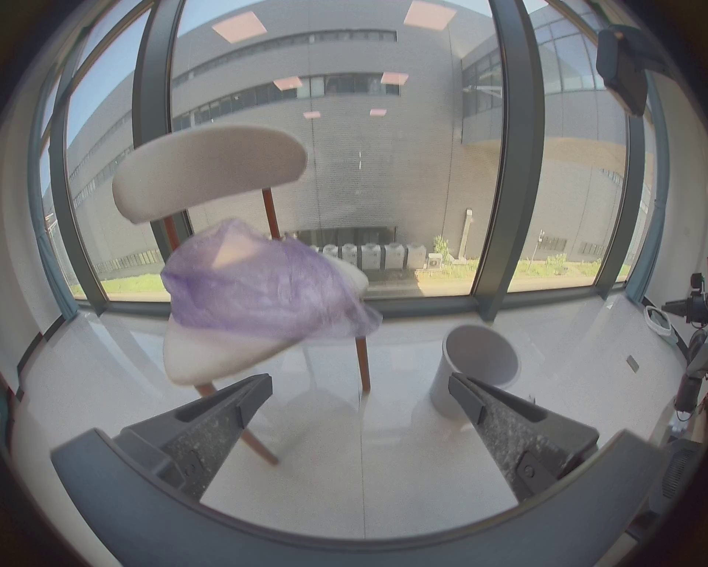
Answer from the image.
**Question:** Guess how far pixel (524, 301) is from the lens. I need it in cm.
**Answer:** 89.0

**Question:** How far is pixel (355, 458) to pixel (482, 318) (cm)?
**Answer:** 83.2

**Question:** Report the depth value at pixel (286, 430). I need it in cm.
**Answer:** 47.7

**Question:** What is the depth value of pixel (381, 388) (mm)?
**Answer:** 603

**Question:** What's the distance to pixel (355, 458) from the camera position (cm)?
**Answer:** 41.6

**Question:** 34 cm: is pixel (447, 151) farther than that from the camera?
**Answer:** Yes

